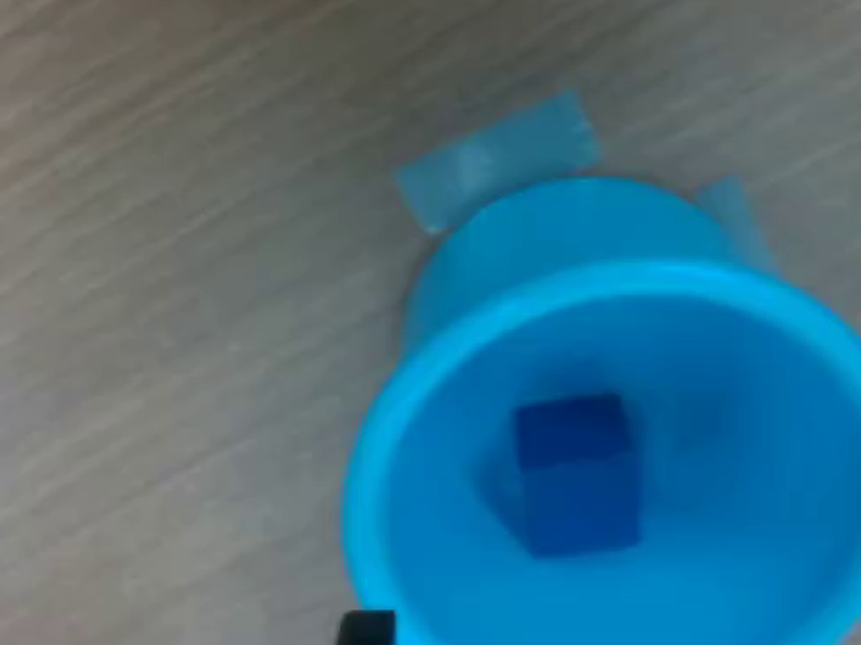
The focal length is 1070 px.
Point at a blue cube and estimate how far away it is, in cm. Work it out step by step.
Pixel: (576, 451)
Edge pixels: (572, 399), (585, 553)
Size in the image = sqrt((585 - 572)^2 + (553 - 399)^2) = 155 px
Physical size: about 3.6 cm
Depth = focal length * physical size / size in the image = 1070 * 3.6 / 155 = 24.9 cm
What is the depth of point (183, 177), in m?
0.238
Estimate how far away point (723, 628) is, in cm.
21.7
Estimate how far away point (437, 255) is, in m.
0.243
